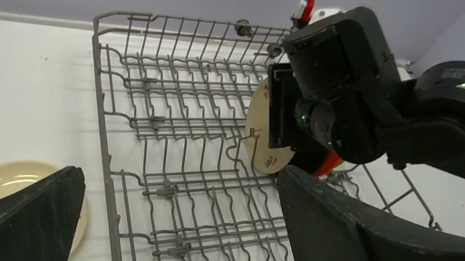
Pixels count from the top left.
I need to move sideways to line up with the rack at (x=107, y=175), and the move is 0.093 m to the left.
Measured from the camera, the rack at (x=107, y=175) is 0.402 m away.
